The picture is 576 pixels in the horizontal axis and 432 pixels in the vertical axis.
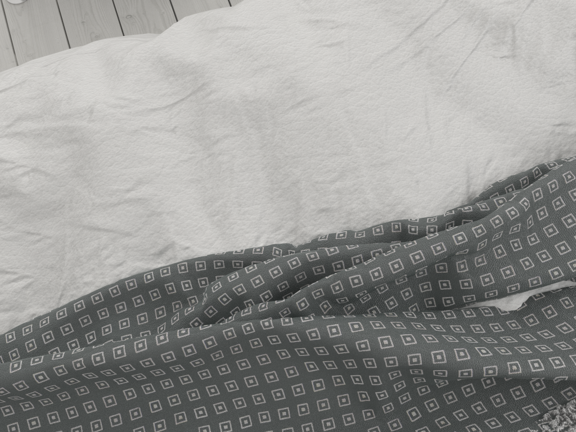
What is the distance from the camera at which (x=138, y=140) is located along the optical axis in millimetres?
653

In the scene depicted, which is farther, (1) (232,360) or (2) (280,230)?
(2) (280,230)

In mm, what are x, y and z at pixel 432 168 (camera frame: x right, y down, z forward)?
(175, -58, 606)

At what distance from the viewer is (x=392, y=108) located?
63 centimetres

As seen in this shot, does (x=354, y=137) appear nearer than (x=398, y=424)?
No

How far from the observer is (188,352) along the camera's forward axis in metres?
0.52

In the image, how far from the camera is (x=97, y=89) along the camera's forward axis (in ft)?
2.28

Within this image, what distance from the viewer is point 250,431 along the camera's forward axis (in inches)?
21.0

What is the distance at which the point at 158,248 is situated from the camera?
2.04 feet

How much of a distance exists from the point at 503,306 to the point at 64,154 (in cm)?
58

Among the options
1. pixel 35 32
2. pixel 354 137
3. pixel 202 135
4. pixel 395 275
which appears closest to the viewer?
pixel 395 275

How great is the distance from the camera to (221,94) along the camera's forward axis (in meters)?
0.66

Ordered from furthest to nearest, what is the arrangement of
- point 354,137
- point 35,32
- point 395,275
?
point 35,32 → point 354,137 → point 395,275

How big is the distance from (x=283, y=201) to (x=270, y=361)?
201 millimetres

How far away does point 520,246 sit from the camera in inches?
21.3

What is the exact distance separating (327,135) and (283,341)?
0.26 metres

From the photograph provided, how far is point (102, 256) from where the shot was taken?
615 millimetres

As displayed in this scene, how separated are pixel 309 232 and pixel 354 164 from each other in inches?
3.9

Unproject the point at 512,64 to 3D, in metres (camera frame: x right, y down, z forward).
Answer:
(0.30, -0.20, 0.66)

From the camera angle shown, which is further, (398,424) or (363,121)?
(363,121)

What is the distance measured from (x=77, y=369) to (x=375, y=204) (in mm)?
375

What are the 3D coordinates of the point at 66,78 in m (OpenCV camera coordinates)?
(-0.32, -0.20, 0.72)

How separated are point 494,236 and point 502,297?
0.25 ft
